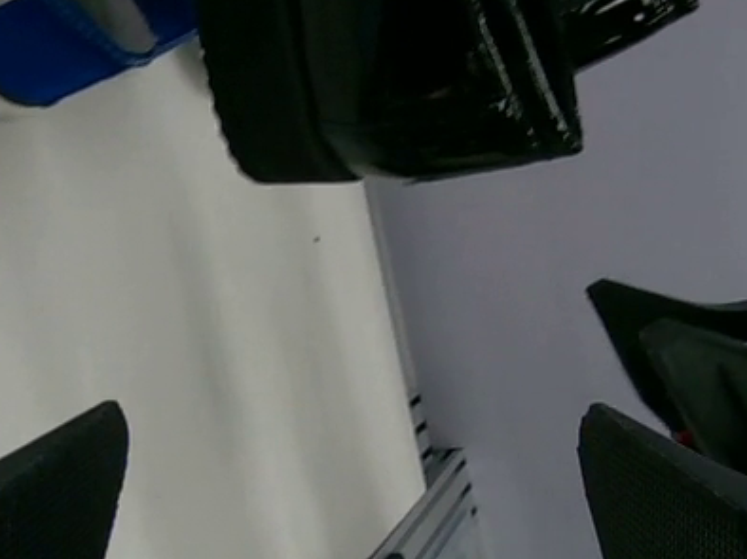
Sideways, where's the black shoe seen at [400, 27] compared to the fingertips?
Right 1.4 cm

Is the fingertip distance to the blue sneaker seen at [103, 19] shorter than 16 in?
Yep

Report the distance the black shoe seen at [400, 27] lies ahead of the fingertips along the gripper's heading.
About 11.7 cm

